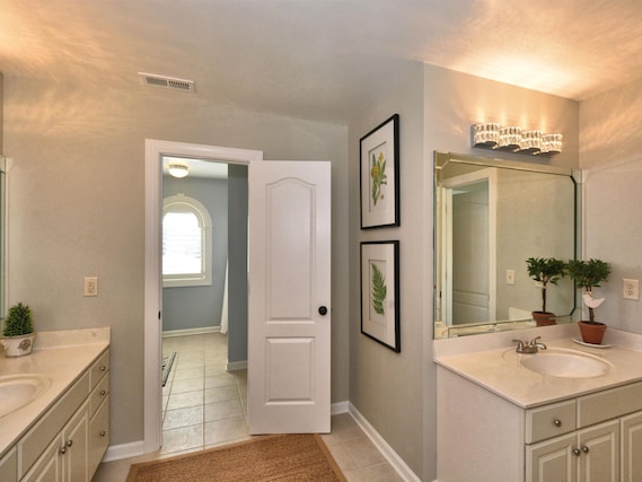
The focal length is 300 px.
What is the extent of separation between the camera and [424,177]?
5.71 ft

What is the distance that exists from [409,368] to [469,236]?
887 mm

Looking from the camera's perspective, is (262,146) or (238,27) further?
(262,146)

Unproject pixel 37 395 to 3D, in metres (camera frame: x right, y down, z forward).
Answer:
(-1.18, 0.64, 1.25)

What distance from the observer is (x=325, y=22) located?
1.41 meters

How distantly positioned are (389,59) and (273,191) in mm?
1141

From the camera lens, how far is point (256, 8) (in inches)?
52.3

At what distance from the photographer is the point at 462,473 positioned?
1.56 meters

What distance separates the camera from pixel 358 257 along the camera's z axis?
8.14ft

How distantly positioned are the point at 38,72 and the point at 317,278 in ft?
7.09

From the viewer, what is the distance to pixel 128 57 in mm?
1672

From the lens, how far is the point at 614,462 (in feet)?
4.69

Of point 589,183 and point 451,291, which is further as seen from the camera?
point 589,183

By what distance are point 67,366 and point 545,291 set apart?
2.90 meters

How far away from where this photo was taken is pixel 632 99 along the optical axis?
1942mm

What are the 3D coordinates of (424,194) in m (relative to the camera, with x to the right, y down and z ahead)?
(0.59, -0.26, 1.74)

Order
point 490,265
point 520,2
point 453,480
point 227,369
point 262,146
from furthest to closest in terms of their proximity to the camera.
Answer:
point 227,369 > point 262,146 > point 490,265 > point 453,480 > point 520,2

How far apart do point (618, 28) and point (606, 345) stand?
174cm

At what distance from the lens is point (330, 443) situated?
2198 millimetres

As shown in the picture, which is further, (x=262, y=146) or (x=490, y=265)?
(x=262, y=146)

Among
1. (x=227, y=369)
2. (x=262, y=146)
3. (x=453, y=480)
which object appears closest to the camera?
(x=453, y=480)

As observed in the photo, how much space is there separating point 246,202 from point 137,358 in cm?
199

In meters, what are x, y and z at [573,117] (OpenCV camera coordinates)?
(1.80, -0.88, 2.20)
